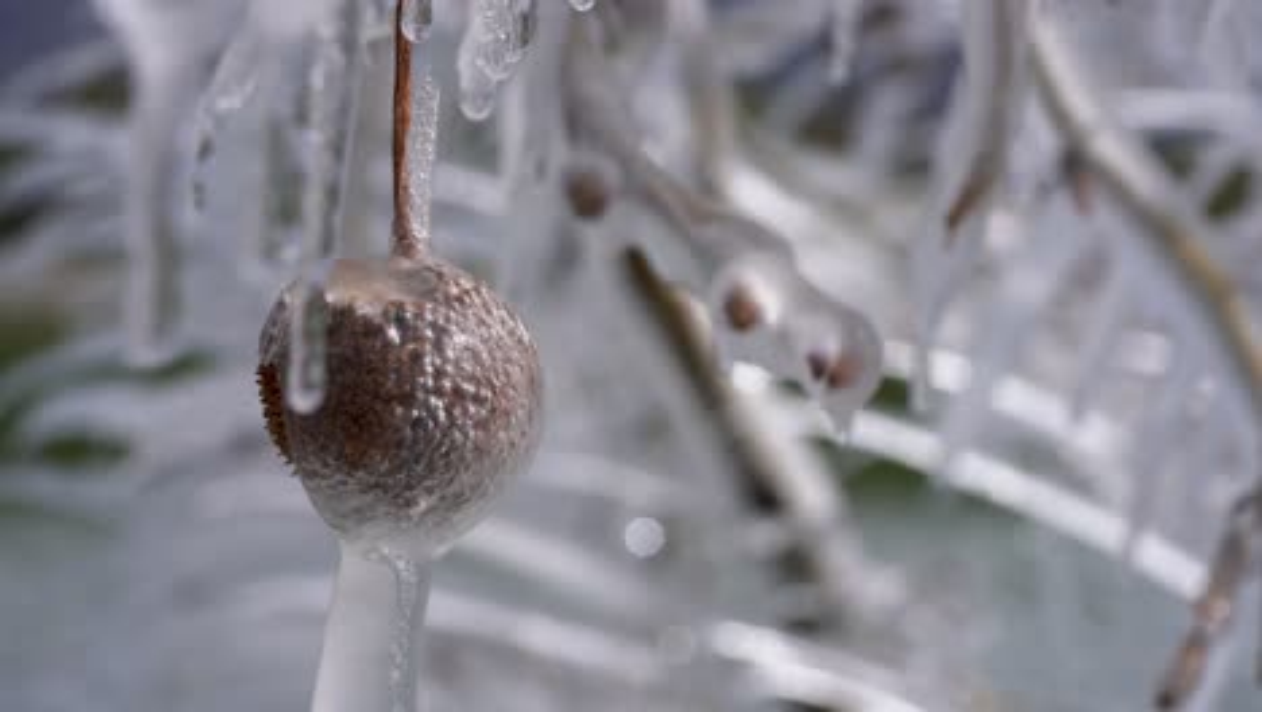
the frozen sprig at (732, 262) how wide
Round it. 1 centimetre.
the ice-covered seed ball how wide
Round it. 2 centimetres.
the depth at the ice-covered seed ball? Round it. 20 centimetres.
Tell me how far into the scene the frozen sprig at (732, 262) sits, measured from the camera. Round it. 28 centimetres.
